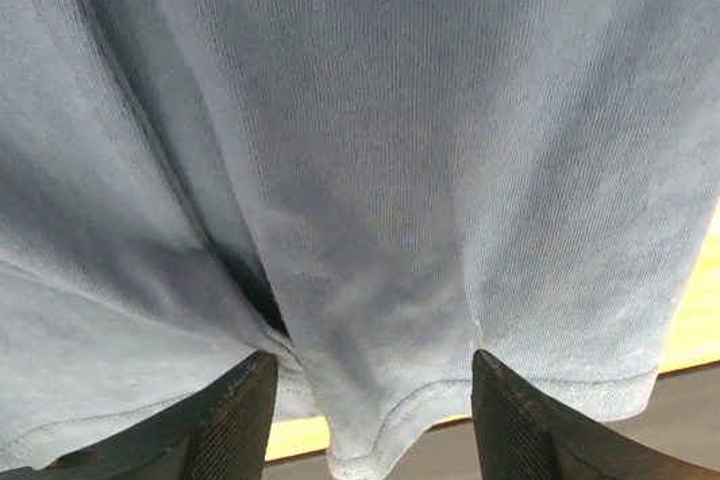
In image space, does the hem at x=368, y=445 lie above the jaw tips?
No
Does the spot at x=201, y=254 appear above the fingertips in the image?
Yes
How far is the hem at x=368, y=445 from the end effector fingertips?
About 4.8 centimeters
